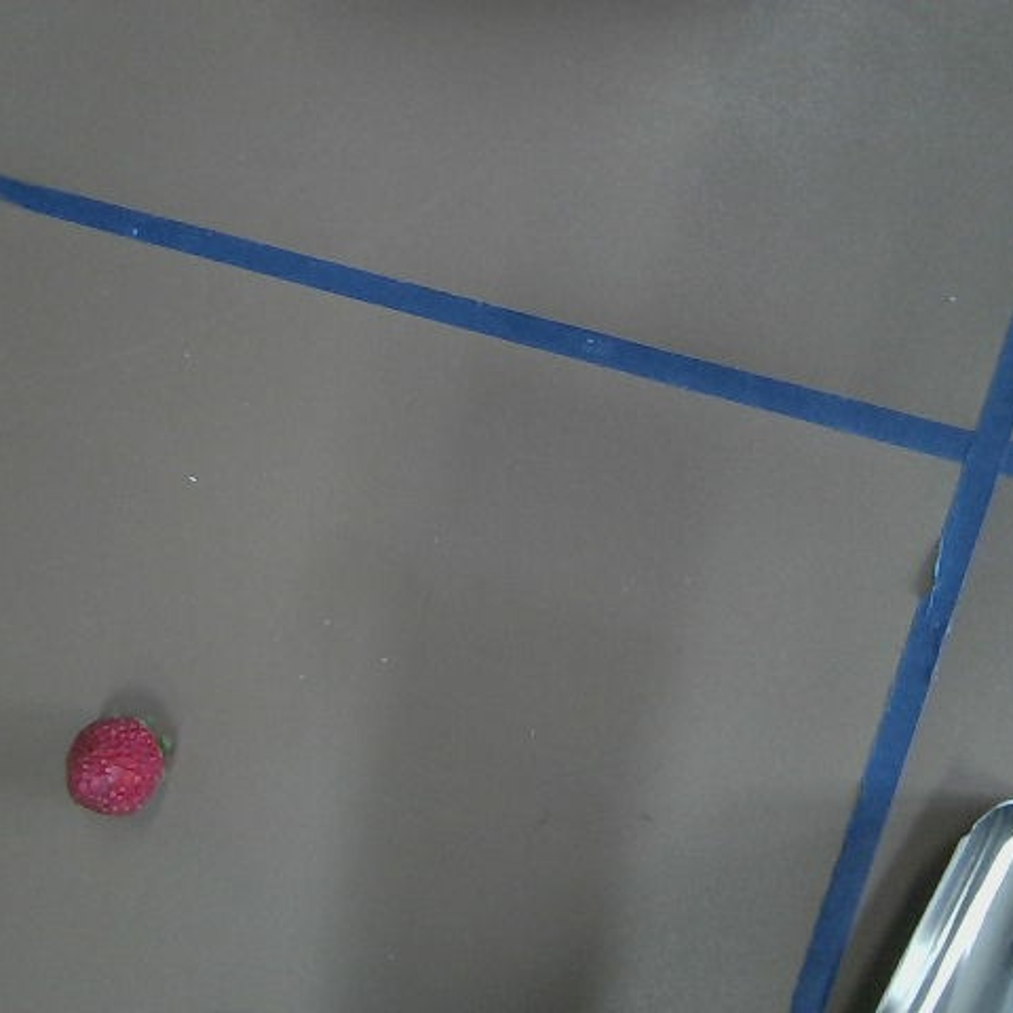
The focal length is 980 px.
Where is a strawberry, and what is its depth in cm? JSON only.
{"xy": [115, 765], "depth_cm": 31.1}
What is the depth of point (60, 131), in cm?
34.4
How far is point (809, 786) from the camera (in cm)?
29.6
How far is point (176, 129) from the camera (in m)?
0.336
